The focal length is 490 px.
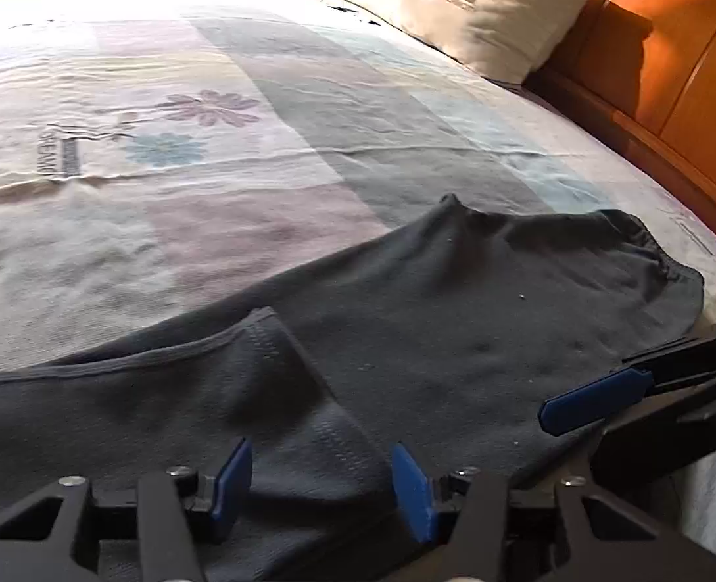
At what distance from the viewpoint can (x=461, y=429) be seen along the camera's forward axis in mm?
242

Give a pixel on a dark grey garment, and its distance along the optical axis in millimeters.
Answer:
[458,317], 306 millimeters

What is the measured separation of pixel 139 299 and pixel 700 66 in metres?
1.05

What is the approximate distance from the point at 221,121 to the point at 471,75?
2.189 feet

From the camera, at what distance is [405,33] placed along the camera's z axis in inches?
44.32

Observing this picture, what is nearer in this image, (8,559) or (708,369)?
(8,559)

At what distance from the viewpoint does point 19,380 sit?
0.18 metres

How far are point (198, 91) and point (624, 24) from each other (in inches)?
35.77

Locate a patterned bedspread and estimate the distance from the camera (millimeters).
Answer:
(96,153), 356 millimeters

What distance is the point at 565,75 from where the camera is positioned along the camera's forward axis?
3.209 ft

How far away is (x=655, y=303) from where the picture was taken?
43.3 cm

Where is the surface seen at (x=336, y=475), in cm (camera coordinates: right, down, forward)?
(-0.8, 7.9, 20.0)

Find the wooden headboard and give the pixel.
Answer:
[708, 41]

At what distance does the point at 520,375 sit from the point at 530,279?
0.386 feet

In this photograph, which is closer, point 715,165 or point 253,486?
point 253,486

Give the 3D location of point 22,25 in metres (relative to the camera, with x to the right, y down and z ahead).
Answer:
(-0.554, -0.473, 0.602)

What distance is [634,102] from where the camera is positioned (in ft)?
2.82

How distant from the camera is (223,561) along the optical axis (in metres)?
0.16

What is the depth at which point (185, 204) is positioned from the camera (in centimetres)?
33.3

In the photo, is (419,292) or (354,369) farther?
(419,292)
